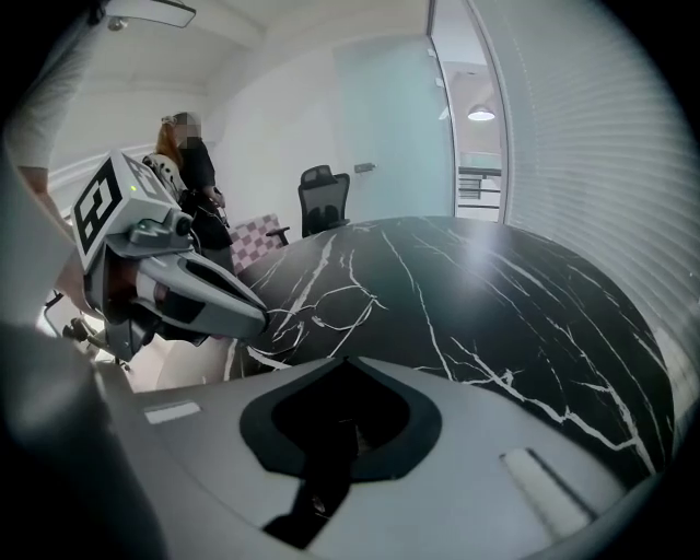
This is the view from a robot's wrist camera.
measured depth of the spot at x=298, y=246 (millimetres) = 463
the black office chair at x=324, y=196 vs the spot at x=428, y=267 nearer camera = spot at x=428, y=267
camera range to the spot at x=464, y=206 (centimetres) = 156.0
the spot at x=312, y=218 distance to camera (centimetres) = 149.2
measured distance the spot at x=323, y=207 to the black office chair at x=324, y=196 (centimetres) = 10.0
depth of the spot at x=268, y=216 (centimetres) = 130.4
